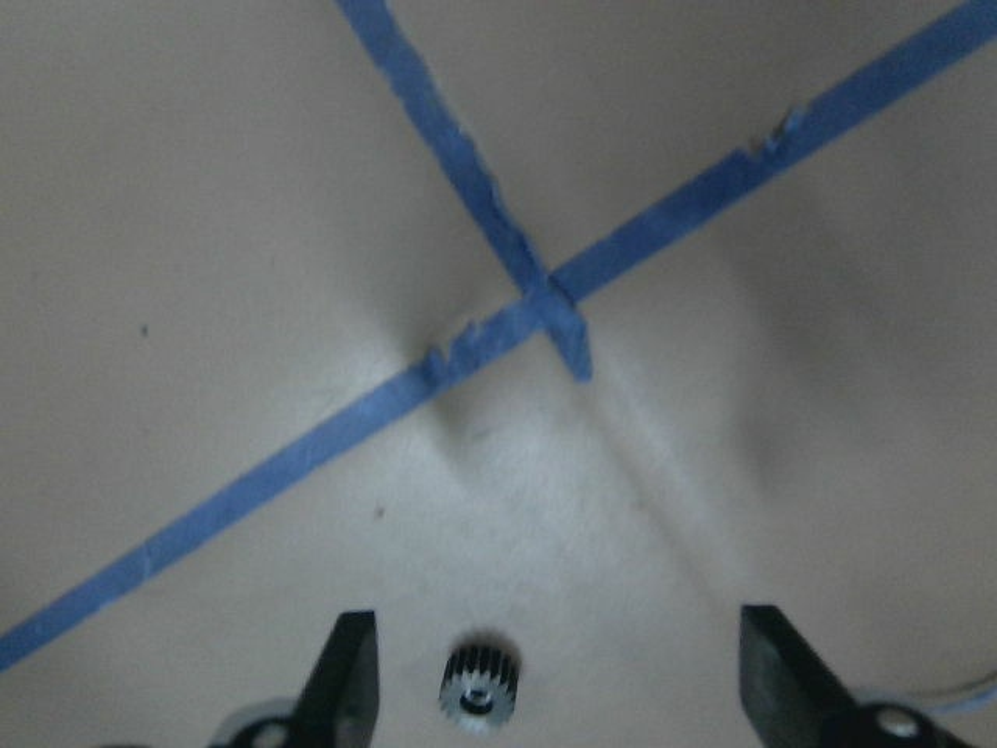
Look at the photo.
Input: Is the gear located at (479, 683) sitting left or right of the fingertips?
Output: left
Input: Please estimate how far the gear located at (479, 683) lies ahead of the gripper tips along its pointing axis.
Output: ~40 millimeters
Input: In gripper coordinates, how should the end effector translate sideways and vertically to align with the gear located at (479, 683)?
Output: left 19 millimeters; down 32 millimeters
